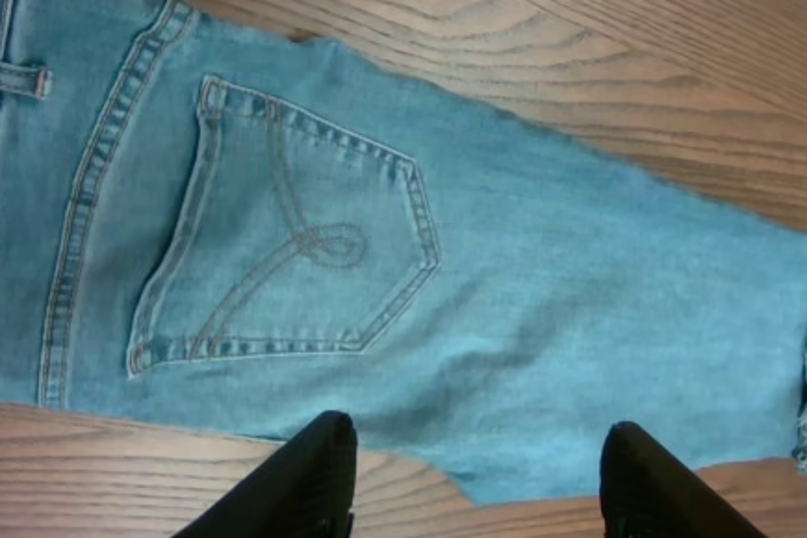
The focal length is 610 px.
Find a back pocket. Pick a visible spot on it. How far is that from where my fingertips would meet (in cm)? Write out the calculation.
Where the fingertips would meet: at (477, 442), depth ≈ 9.5 cm
Back pocket: at (301, 258), depth ≈ 31.1 cm
Ahead = object depth − fingertip depth = 31.1 − 9.5 = 21.6 cm
Right of the fingertips ≈ -9.3 cm
Down from the fingertips ≈ -1.9 cm
Distance = √(ahead² + right² + down²) = √(21.6² + (-9.3)² + (-1.9)²) = 23.6 cm
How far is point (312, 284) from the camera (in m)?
0.315
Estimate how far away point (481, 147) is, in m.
0.340
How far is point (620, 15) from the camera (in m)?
0.358
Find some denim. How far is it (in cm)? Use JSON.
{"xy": [234, 236], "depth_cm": 29.4}
